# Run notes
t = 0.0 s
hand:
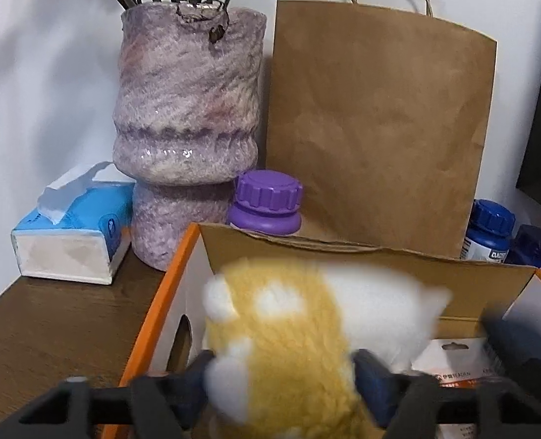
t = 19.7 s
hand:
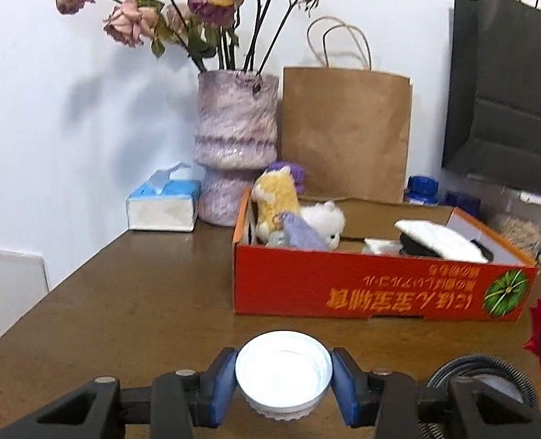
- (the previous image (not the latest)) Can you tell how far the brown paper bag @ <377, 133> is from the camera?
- 297 millimetres from the camera.
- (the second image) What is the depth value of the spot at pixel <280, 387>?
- Roughly 120 millimetres.
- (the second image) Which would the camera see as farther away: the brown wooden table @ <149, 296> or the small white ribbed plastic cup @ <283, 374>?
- That would be the brown wooden table.
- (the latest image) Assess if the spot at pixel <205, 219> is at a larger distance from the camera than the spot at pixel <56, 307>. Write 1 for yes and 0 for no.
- 1
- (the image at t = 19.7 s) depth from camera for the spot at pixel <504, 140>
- It's roughly 476 millimetres from the lens.
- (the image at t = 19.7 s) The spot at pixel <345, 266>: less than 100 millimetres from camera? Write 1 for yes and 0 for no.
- 0
